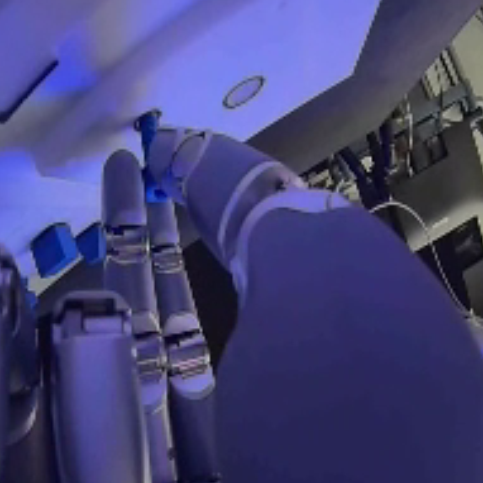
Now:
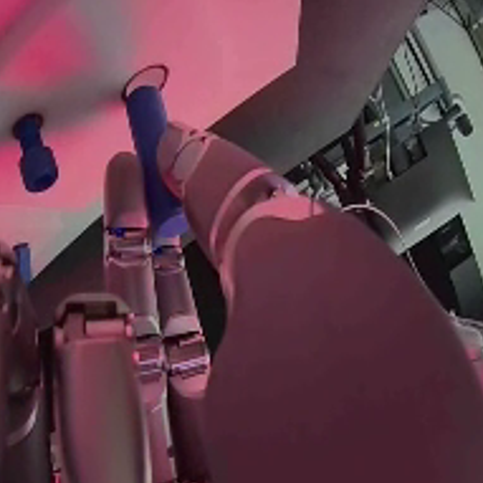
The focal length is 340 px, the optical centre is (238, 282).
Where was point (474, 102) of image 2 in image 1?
out of view
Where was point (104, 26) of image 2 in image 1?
[232, 42]
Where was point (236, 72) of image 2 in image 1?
[306, 80]
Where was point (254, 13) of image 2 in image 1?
[334, 35]
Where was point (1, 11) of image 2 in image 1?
[160, 20]
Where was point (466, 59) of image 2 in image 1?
out of view
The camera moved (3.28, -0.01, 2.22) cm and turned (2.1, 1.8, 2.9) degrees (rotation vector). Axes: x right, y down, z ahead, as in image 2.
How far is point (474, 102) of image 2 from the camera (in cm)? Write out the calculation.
Match in image 1: out of view, so can't triangulate
Depth by eye: about 242.3 cm
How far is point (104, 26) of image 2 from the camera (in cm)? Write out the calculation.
Match in image 1: (232, 42)
Lens distortion: too large to triangulate
Depth by eye: about 9.1 cm
